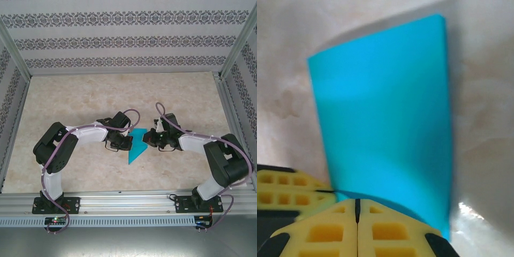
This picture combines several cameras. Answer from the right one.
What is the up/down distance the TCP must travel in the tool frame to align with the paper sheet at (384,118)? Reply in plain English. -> Just 1.2 inches up.
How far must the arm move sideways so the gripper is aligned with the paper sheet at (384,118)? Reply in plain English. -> Probably 0.5 inches to the right.
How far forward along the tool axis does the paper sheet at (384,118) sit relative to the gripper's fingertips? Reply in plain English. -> Something like 1.4 inches.
